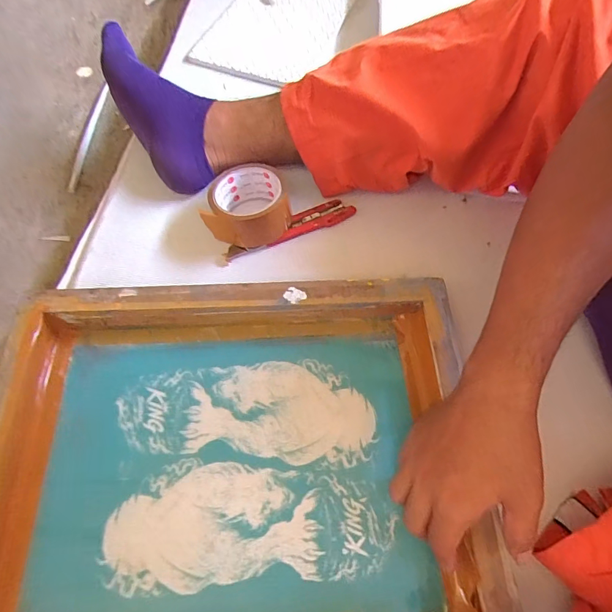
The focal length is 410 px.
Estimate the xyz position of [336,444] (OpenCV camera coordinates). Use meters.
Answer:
(0.030, 0.137, 0.407)

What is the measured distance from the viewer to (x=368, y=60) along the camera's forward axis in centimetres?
44.4

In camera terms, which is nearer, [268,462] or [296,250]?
[268,462]

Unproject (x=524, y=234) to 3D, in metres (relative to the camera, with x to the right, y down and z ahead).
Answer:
(0.169, -0.055, 0.318)

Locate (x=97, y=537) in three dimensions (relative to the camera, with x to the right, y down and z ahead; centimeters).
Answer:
(-18.4, 20.4, 36.4)

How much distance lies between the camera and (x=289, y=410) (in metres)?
0.421

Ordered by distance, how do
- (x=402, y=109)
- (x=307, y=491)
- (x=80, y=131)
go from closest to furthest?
1. (x=307, y=491)
2. (x=402, y=109)
3. (x=80, y=131)

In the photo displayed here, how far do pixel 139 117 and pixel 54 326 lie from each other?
274 millimetres

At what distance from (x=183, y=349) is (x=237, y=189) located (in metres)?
0.213

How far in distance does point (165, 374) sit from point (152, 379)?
1.4 cm

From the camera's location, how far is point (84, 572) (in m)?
0.351

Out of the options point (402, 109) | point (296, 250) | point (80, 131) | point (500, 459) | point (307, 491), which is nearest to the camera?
point (500, 459)

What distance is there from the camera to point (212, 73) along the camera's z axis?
2.101 feet

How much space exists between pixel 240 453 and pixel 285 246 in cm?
24.4

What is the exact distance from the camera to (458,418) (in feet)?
1.021

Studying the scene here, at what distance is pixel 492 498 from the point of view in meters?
0.290

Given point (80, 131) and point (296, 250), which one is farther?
point (80, 131)

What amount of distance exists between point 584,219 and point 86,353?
46.4 cm

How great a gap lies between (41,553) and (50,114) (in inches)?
26.43

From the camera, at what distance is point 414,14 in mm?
716

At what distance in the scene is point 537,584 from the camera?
363 millimetres

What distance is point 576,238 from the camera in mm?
284

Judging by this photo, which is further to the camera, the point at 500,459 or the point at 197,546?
the point at 197,546
